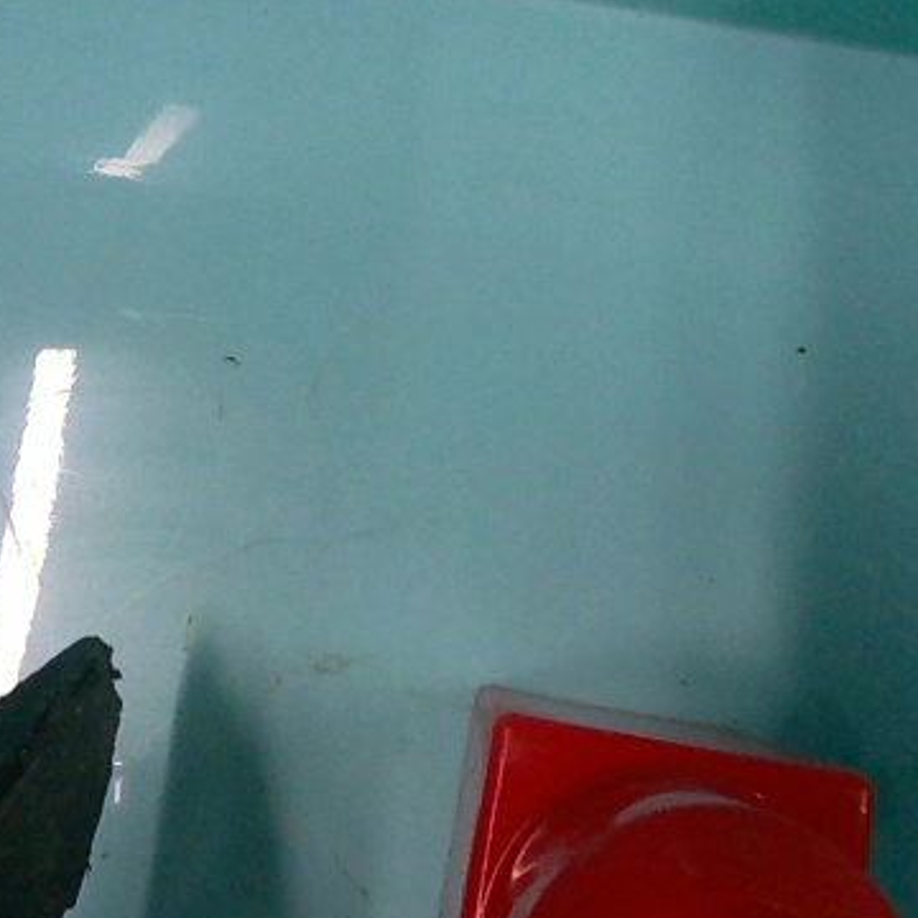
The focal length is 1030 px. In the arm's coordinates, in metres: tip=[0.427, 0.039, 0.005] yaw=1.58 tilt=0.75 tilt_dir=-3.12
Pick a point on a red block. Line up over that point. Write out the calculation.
Red block: pixel (671, 888)
Going straight down, the gripper lands at: (541, 681)
Error right in the image ≈ 0.007 m
Error up in the image ≈ -0.014 m
Image right, in the arm's axes = (cos(yaw), sin(yaw)) = (cos(1.58), sin(1.58)) = (-0.009, 1.000)
Image up, in the arm's axes = (-sin(yaw), cos(yaw)) = (-1.000, -0.009)
Move = error right × image right + error up × image up = 0.007 × (-0.009, 1.000) + (-0.014) × (-1.000, -0.009) = (0.014, 0.007) m
Goal = tip + move = (0.427, 0.039) + (0.014, 0.007) = (0.441, 0.046) m
Length of the move = √(0.014² + 0.007²) = 0.016 m
Lined up already (within 0.02 m)? 0.016 < 0.02, so yes
